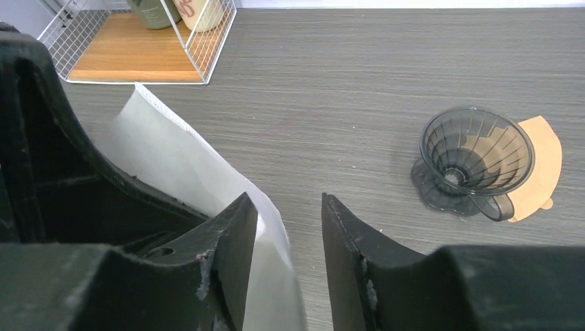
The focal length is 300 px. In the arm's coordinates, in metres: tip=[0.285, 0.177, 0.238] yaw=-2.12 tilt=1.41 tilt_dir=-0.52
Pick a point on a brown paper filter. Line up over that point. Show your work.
Brown paper filter: at (541, 165)
Going straight down, the gripper lands at: (327, 278)
Gap right in the image ≈ 0.268 m
Gap up in the image ≈ 0.122 m
Image right, in the arm's axes = (cos(yaw), sin(yaw)) = (cos(-2.12), sin(-2.12)) = (-0.522, -0.853)
Image up, in the arm's axes = (-sin(yaw), cos(yaw)) = (0.853, -0.522)
Move = gap right * image right + gap up * image up = 0.268 * (-0.522, -0.853) + 0.122 * (0.853, -0.522) = (-0.036, -0.292) m
Goal = tip + move = (0.285, 0.177) + (-0.036, -0.292) = (0.249, -0.115) m
Length of the move = sqrt((-0.036)^2 + (-0.292)^2) = 0.294 m
Already lined up (within 0.02 m)? 0.294 >= 0.02, so no
